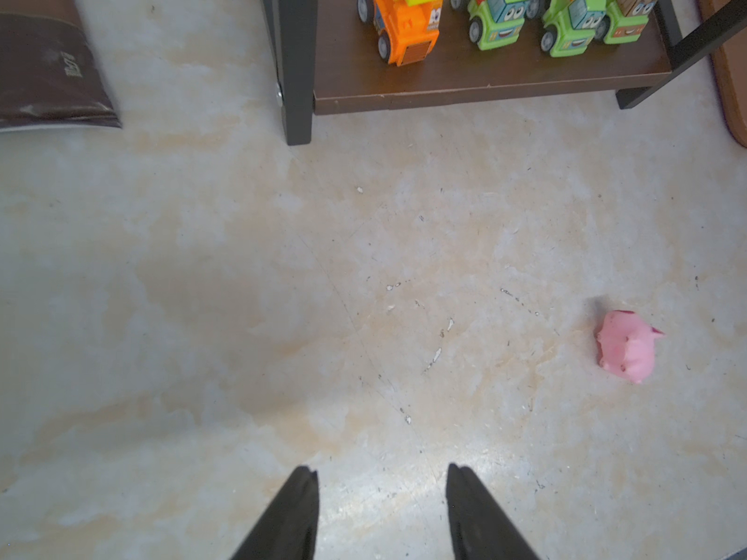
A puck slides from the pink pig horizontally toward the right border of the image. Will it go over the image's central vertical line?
No
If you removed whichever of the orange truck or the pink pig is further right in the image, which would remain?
The orange truck
